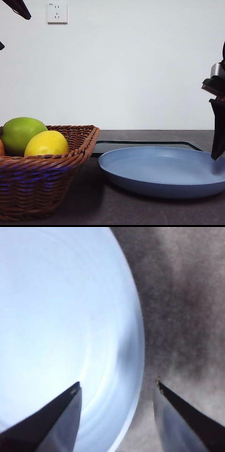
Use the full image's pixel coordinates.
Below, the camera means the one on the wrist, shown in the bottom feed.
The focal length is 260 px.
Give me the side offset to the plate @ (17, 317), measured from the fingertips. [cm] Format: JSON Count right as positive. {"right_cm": -6.6}
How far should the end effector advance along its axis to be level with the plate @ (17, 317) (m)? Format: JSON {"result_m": 0.056}
